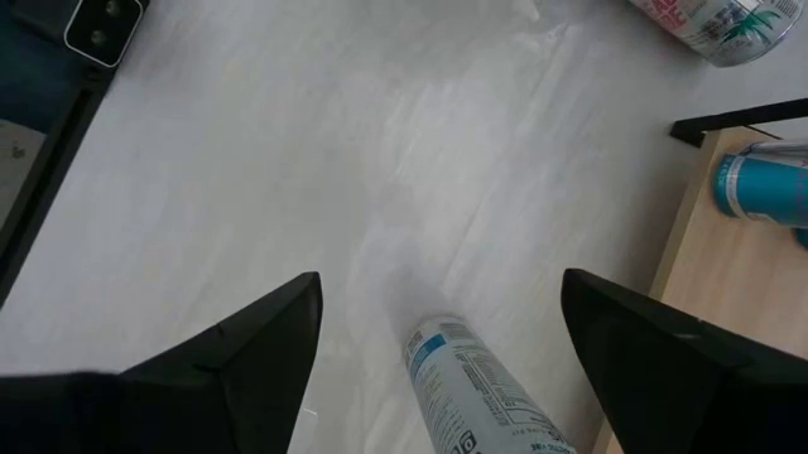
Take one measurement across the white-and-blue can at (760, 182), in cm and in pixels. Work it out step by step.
True size ~ 4.8 cm
Endpoints: (760, 144), (760, 220)
Size in the image = 220 - 144 = 76 px
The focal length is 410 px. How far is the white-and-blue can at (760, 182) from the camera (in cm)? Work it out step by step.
Depth = focal length * true size / size in the image = 410 * 4.8 / 76 = 25.9 cm
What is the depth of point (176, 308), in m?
0.278
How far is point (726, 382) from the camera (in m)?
0.059
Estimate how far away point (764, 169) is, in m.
0.243
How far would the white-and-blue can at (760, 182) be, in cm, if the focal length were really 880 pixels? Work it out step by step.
Depth = focal length * true size / size in the image = 880 * 4.8 / 76 = 55.6 cm
